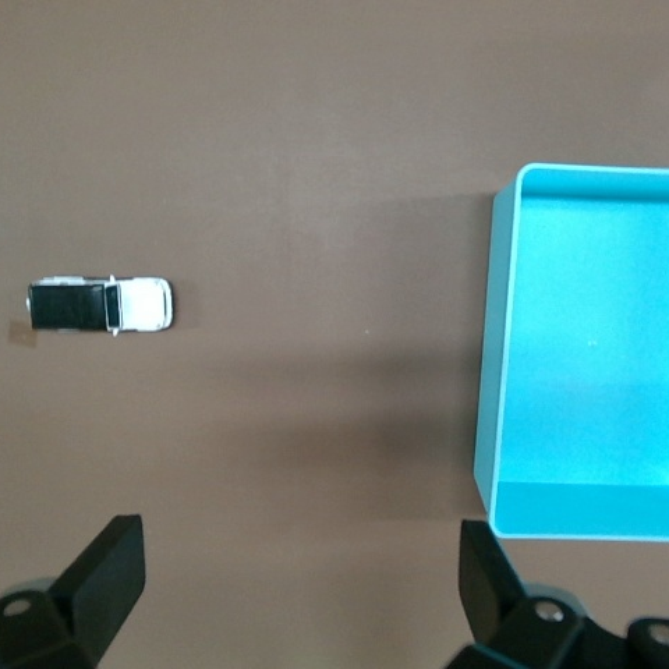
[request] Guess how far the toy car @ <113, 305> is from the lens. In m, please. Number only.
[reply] 0.511
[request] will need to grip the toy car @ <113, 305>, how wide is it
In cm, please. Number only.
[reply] 4.9
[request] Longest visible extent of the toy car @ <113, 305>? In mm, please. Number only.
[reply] 131
